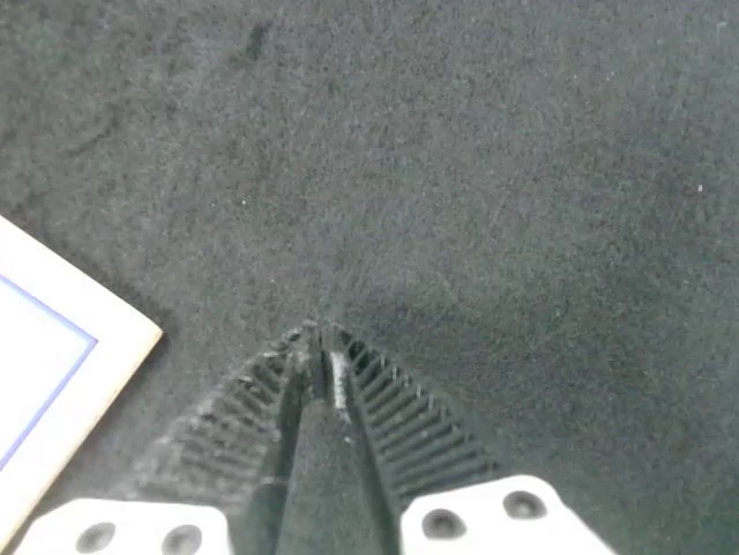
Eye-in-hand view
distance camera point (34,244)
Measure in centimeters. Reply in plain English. 13.4 centimetres or so.
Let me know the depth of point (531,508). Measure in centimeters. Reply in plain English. I'd say 7.8 centimetres.
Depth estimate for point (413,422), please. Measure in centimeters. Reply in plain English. I'd estimate 9.6 centimetres.
